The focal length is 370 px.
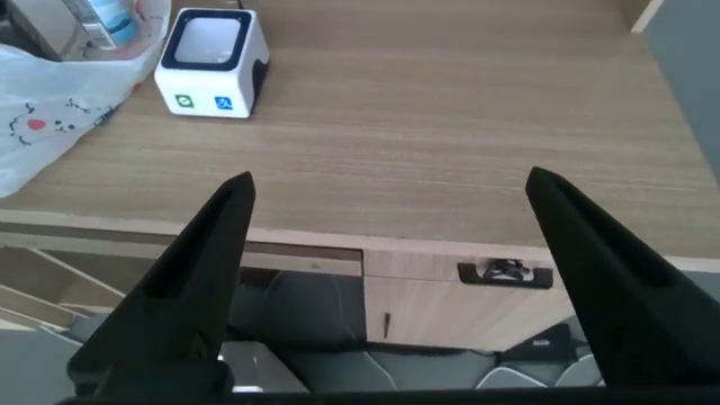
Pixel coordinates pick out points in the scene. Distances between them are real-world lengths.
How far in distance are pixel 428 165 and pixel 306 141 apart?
0.137 m

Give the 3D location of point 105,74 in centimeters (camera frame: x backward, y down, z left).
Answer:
(-38.4, -13.4, 26.8)

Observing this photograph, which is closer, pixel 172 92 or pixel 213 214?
pixel 213 214

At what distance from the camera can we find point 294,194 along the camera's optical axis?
37.7 cm

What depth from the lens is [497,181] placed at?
384mm

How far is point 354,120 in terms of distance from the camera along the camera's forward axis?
42.7 centimetres

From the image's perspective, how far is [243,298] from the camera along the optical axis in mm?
1061

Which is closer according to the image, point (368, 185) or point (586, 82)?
point (368, 185)

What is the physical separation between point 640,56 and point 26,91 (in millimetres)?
719

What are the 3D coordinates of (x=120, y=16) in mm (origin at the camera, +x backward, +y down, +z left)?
(-417, -212, 272)

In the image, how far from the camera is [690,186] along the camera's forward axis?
388 mm

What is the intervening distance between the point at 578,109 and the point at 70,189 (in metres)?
0.582

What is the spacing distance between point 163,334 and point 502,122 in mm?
430

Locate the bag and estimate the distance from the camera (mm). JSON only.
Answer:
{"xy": [51, 113], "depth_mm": 374}

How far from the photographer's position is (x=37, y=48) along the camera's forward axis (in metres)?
0.407

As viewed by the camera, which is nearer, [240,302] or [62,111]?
[62,111]

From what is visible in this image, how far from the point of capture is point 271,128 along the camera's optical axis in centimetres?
42.2

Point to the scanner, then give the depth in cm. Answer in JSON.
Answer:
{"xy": [212, 75], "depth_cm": 38.7}

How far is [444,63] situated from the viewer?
0.480m
